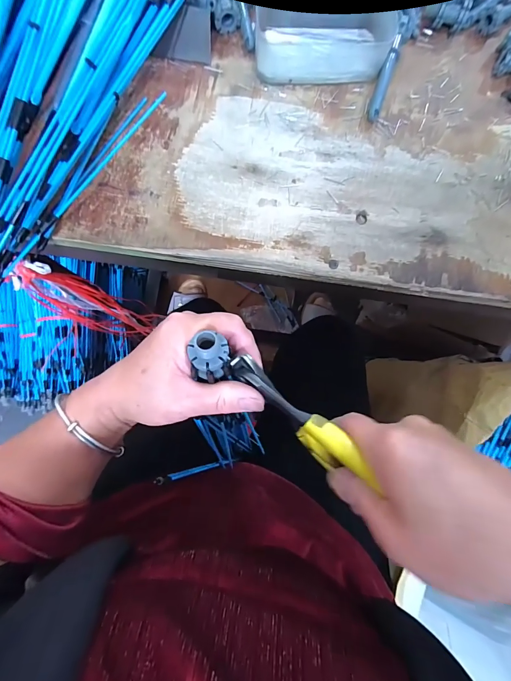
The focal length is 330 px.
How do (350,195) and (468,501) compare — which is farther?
(350,195)

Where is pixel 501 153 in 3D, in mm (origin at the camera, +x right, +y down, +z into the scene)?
(231, -176, 311)

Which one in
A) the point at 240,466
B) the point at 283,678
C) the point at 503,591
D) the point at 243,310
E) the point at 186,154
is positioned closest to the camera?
the point at 503,591

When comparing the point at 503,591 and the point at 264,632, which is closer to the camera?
the point at 503,591

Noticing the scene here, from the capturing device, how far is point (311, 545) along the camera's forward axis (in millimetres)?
283

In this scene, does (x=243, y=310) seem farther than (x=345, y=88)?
Yes

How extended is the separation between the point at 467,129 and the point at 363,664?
0.413m

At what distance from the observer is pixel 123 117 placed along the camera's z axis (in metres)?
0.297

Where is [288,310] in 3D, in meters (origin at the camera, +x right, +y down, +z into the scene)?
(0.110, -0.100, 1.092)

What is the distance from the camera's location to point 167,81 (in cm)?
30.6

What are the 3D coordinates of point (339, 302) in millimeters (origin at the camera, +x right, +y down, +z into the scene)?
(277, -124, 1090)

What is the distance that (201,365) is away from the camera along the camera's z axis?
0.193 metres

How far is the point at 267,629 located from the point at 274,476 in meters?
0.196

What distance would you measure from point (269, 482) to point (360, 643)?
0.185 metres

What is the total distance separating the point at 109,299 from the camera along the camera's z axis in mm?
559

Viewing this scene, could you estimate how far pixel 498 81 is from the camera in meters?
0.322

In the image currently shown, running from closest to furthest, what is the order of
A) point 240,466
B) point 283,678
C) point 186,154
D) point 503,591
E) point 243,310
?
point 503,591 < point 283,678 < point 186,154 < point 240,466 < point 243,310

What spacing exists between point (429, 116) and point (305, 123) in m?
0.118

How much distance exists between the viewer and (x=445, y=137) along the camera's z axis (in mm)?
308

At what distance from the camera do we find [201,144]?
11.74 inches

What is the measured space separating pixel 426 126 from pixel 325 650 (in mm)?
402

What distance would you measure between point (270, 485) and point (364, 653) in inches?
7.18

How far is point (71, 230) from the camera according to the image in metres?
0.283
